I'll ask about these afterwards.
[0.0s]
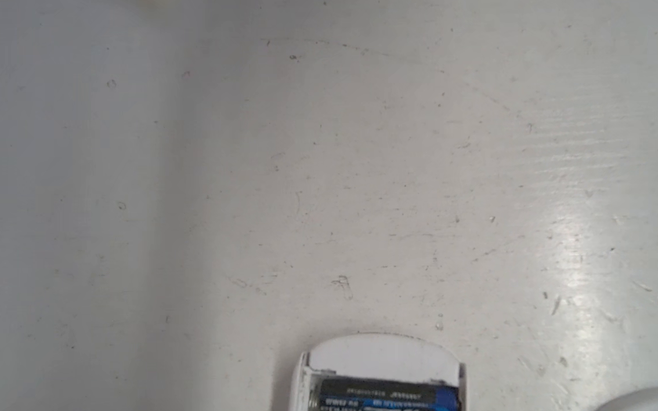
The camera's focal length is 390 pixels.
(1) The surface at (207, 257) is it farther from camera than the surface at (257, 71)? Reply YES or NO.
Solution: NO.
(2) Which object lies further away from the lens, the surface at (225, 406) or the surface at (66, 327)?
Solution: The surface at (66, 327).
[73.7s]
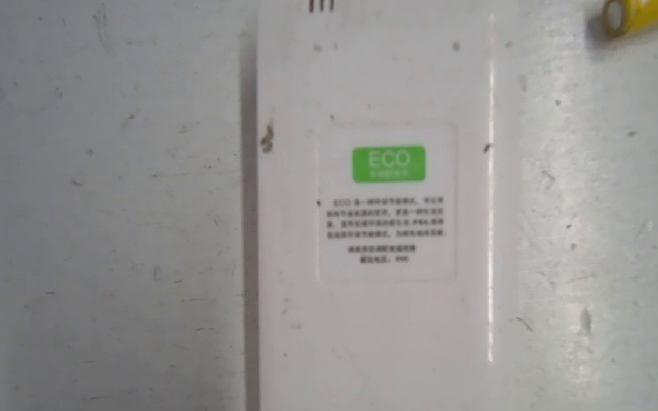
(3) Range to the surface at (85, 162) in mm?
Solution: 110 mm.
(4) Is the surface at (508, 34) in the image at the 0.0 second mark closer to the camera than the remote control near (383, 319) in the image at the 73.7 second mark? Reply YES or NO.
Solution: NO.
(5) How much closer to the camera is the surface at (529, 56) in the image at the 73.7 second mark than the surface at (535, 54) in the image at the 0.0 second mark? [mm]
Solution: 62 mm.
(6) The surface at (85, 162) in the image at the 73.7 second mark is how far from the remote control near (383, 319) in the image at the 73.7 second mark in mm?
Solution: 85 mm.
